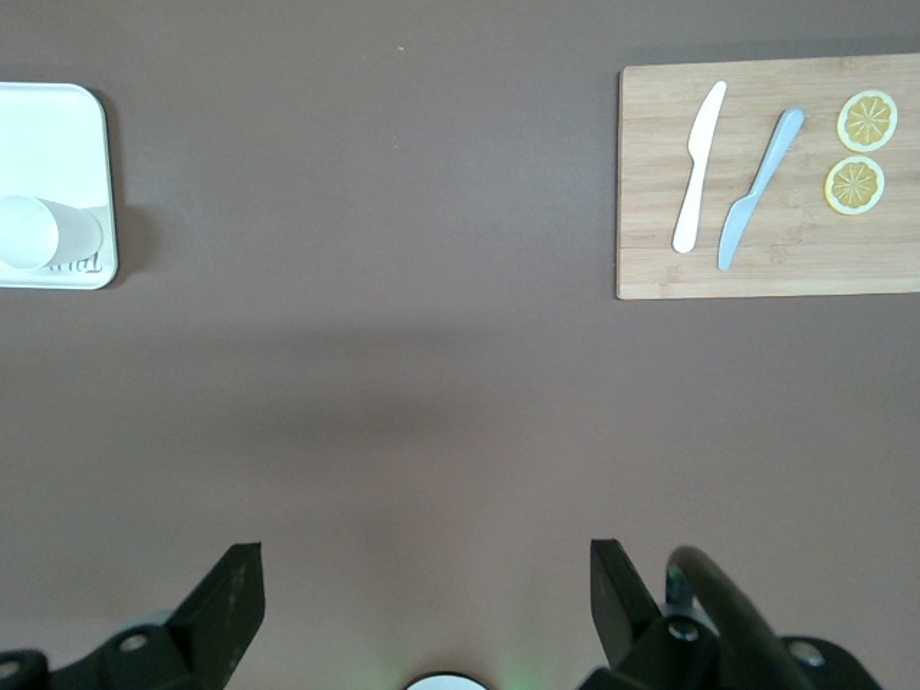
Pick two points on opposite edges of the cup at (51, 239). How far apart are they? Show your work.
Physical size ≈ 6.4 cm
Endpoints: (51, 201), (51, 265)
Size in pixels = 265 - 201 = 64 px
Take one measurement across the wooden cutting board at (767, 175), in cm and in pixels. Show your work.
Physical size ≈ 24.0 cm
Endpoints: (765, 61), (771, 295)
Size in pixels = sqrt((771 - 765)^2 + (295 - 61)^2) = 234 px
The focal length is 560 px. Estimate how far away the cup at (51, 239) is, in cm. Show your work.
Distance = focal length * physical size / size in pixels = 560 * 6.4 / 64 = 56.0 cm
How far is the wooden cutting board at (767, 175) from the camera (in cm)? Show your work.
Distance = focal length * physical size / size in pixels = 560 * 24.0 / 234 = 57.4 cm
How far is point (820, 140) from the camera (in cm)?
57.0
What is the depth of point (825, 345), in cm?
61.8
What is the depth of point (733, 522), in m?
0.659
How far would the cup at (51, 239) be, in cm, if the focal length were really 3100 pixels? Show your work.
Distance = focal length * physical size / size in pixels = 3100 * 6.4 / 64 = 310.0 cm
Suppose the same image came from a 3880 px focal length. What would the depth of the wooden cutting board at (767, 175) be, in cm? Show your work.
Distance = focal length * physical size / size in pixels = 3880 * 24.0 / 234 = 397.9 cm
